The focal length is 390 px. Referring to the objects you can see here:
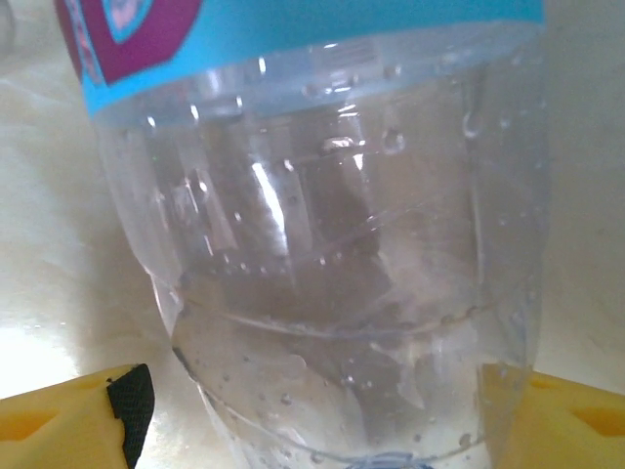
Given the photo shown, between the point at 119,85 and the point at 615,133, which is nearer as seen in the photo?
the point at 119,85

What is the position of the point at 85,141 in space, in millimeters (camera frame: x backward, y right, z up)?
(-93, -55, 24)

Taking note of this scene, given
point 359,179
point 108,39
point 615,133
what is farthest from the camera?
point 615,133

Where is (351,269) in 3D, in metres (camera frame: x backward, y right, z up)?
(-0.112, 0.011, -0.009)

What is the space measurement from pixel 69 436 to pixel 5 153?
2.62 inches

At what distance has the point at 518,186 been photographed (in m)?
0.125

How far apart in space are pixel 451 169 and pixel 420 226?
2.1 cm

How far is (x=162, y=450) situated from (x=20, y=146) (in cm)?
8.8

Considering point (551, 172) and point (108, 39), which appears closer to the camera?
point (108, 39)

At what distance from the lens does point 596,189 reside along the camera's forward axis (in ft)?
0.448

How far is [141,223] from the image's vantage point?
9.9cm

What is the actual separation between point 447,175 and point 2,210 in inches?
4.74

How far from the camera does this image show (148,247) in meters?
0.100

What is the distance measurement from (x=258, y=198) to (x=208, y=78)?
0.034 metres

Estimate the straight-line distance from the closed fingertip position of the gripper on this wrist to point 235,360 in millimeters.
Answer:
21

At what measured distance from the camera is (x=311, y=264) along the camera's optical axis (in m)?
0.109

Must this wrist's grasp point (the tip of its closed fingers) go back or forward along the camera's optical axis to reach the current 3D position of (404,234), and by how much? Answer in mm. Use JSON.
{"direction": "forward", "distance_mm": 24}

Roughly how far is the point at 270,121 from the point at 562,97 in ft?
0.325

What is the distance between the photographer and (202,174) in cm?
10.1

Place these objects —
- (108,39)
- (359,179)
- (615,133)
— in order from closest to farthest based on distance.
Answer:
(108,39)
(359,179)
(615,133)

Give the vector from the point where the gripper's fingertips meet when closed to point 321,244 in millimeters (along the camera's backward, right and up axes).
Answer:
(-17, 2, 34)

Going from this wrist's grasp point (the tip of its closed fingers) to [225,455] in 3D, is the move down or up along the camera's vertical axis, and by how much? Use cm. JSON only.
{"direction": "down", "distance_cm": 2.9}

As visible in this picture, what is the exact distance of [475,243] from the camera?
123 millimetres

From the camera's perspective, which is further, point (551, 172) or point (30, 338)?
point (551, 172)

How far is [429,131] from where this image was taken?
11.7 centimetres

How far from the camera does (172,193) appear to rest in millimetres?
100

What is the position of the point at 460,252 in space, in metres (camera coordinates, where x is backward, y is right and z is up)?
(-0.122, 0.047, -0.004)
